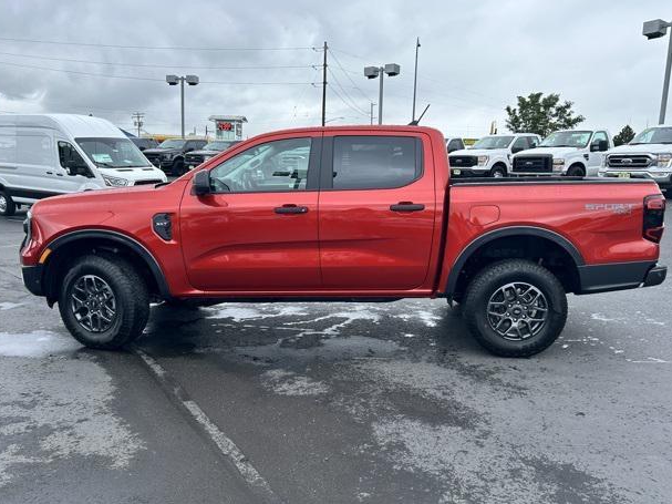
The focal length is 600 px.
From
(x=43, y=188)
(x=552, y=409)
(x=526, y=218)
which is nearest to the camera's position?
(x=552, y=409)

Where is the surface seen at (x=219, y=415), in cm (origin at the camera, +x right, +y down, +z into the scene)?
(-74, 105, 381)

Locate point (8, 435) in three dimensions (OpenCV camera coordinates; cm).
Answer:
(-195, 110, 357)

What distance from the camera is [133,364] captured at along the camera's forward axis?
4.77 m

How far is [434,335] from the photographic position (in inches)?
219

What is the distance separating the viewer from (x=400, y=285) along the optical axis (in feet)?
15.9

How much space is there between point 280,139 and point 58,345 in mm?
2663

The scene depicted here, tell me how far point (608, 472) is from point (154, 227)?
3600 mm

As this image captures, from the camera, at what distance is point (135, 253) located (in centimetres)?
499

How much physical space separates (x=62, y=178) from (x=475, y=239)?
36.3ft

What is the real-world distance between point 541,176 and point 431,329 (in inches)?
74.6

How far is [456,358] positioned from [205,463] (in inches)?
94.7

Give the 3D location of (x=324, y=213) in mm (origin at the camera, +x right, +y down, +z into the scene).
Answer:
(-86, -302, 4656)

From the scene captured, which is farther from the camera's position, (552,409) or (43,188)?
(43,188)

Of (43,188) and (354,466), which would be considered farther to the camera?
(43,188)

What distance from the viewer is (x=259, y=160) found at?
4.89 metres

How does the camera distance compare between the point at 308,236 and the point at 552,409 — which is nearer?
the point at 552,409

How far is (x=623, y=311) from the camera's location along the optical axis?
628 centimetres

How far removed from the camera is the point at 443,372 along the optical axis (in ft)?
15.0

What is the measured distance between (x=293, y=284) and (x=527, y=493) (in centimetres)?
248

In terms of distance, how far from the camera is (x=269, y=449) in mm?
3382

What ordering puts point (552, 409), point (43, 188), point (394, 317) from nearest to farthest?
point (552, 409), point (394, 317), point (43, 188)

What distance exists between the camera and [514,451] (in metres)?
3.36
